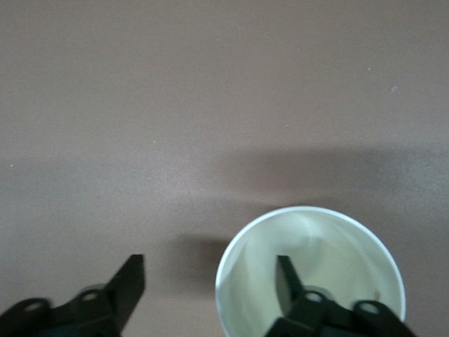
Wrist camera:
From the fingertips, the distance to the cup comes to 8 cm.
